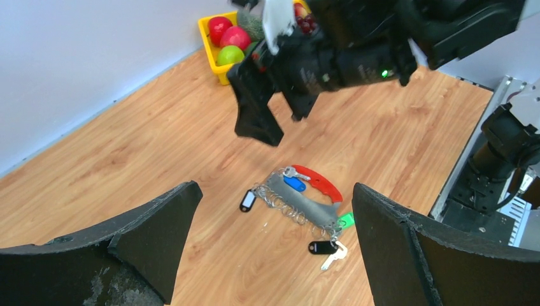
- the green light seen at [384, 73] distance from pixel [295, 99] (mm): 96
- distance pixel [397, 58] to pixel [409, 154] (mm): 373
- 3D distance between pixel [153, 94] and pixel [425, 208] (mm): 659
